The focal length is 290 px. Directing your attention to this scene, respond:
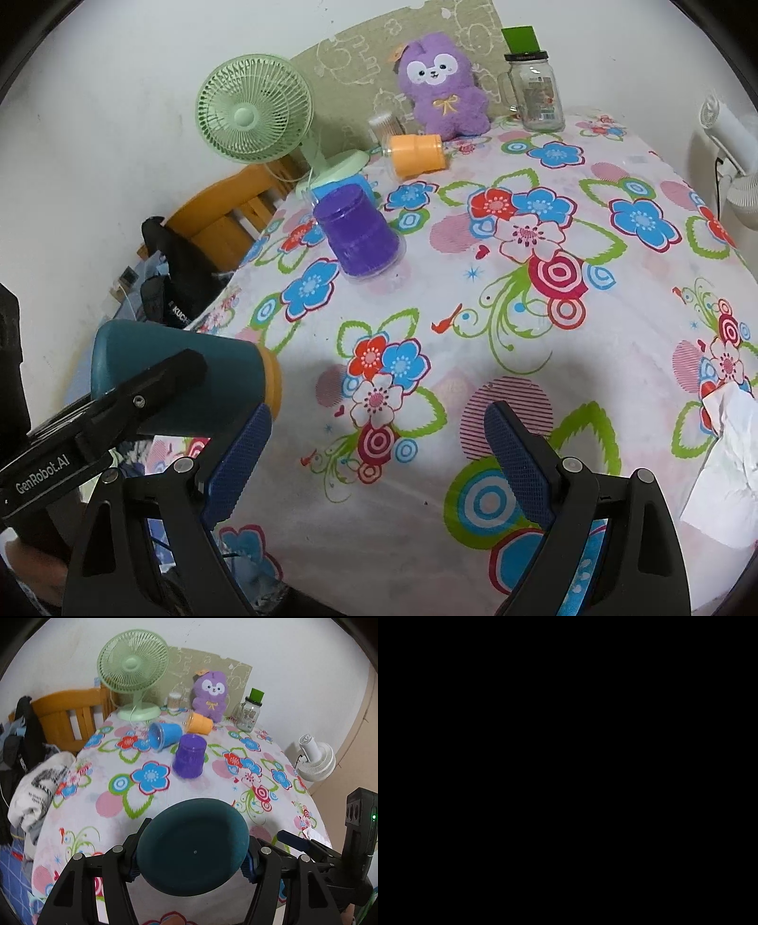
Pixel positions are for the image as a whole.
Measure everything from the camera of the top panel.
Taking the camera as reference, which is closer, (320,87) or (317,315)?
(317,315)

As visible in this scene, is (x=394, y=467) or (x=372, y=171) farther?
(x=372, y=171)

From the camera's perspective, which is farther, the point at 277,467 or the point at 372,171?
the point at 372,171

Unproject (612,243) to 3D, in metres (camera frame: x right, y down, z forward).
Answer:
(0.204, -0.069, 0.185)

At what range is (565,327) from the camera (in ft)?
0.560

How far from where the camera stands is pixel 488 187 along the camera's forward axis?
29.7 cm

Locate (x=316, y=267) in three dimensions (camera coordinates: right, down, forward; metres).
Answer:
(-0.075, -0.070, 0.354)

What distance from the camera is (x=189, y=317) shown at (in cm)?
87.0

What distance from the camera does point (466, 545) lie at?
0.122 metres

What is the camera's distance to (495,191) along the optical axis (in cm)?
29.1

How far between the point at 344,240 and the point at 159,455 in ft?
1.214

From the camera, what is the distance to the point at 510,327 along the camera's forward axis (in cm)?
19.3

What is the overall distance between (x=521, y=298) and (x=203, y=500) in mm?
224

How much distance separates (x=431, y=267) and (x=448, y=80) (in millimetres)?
370

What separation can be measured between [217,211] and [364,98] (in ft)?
1.853

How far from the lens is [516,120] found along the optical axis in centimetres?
40.4

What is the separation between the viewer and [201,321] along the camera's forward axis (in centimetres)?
63.2
